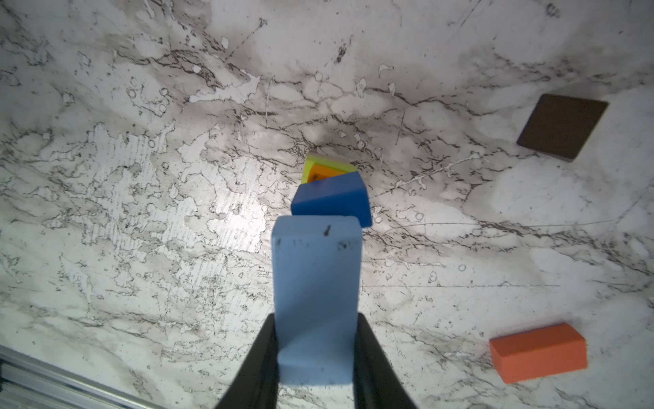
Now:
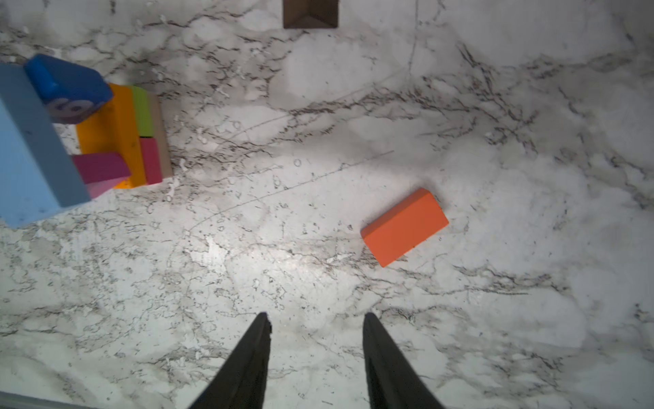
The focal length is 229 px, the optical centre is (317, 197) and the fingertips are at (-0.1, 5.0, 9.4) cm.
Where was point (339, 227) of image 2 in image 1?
[472, 331]
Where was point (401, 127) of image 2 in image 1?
[578, 269]
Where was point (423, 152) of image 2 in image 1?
[585, 295]
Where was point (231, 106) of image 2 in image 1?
[423, 198]
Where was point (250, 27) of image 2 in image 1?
[482, 130]
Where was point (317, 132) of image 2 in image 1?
[496, 248]
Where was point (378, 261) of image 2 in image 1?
[493, 369]
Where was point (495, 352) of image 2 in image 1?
out of view
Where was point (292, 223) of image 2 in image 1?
[428, 315]
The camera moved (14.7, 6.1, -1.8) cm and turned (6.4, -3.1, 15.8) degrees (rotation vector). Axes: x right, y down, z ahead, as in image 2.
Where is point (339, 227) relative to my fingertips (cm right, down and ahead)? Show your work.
In image 1: (472, 331)
Lens distortion: small
Corrected for the turn = (472, 331) rotated by (-6.4, 3.1, -15.8) degrees = (540, 318)
Disparity in x = 540 - 339 = 201 px
Pixels from centre = 540 - 317 = 223 px
Depth = (focal length · move right - pixels from centre · move ahead) / disparity = (229 · 14.7 - 223 · (-1.8)) / 201 = (3366.3 - (-401.4)) / 201 = 3767.7 / 201 = 18.7 cm
Right of the camera ≈ 1.8 cm
Down from the camera ≈ 2.3 cm
From the fingertips = (right, down, depth) - fingertips = (1.8, 2.3, 18.7) - (-0.1, 5.0, 9.4) = (1.9, -2.7, 9.3) cm
Between the fingers? no
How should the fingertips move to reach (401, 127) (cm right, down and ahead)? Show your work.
In image 1: (578, 269)
Lens distortion: small
Corrected for the turn = (578, 269) rotated by (-6.4, 3.1, -15.8) degrees = (630, 220)
Disparity in x = 630 - 401 = 229 px
Pixels from centre = 630 - 317 = 313 px
Depth = (focal length · move right - pixels from centre · move ahead) / disparity = (229 · 14.7 - 313 · (-1.8)) / 229 = (3366.3 - (-563.4)) / 229 = 3929.7 / 229 = 17.2 cm
Right of the camera ≈ 6.3 cm
Down from the camera ≈ -4.9 cm
From the fingertips = (right, down, depth) - fingertips = (6.3, -4.9, 17.2) - (-0.1, 5.0, 9.4) = (6.4, -9.9, 7.8) cm
Between the fingers? no
